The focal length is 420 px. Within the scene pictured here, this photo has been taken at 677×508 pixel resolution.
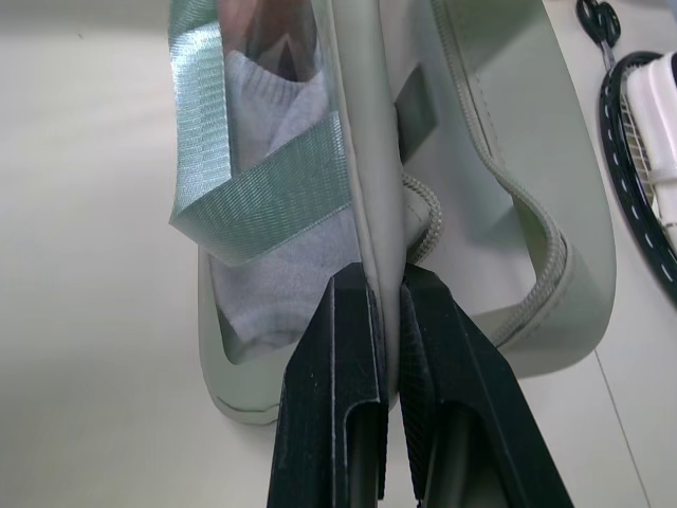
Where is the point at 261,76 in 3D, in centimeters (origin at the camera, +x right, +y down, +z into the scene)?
(-2.7, -6.6, 15.4)

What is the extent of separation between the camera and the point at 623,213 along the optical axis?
391mm

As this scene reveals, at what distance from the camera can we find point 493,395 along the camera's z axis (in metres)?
0.06

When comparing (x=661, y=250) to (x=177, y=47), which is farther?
(x=661, y=250)

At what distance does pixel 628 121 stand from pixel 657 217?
10.6 centimetres

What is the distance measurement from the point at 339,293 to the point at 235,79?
0.11 meters

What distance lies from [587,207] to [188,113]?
12.8 centimetres

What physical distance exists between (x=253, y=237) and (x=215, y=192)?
0.02m

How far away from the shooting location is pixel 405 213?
8.4 centimetres

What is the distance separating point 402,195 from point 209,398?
0.15 metres

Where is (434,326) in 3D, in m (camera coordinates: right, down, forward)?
(0.016, 0.012, 0.068)

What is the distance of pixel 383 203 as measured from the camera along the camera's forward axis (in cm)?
8.1

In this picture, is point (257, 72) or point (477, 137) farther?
point (257, 72)

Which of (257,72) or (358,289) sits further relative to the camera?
(257,72)

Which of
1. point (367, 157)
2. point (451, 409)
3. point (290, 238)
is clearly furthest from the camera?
point (290, 238)

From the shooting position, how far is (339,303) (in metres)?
0.07

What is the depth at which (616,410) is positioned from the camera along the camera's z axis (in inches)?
12.02

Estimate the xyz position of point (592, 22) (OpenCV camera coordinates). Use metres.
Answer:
(0.291, -0.260, 0.465)

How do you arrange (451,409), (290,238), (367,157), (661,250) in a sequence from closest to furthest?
1. (451,409)
2. (367,157)
3. (290,238)
4. (661,250)

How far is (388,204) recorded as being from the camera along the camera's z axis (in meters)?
0.08

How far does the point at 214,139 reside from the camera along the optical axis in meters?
0.14

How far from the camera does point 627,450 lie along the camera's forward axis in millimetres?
295

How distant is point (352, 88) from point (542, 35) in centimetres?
5.9
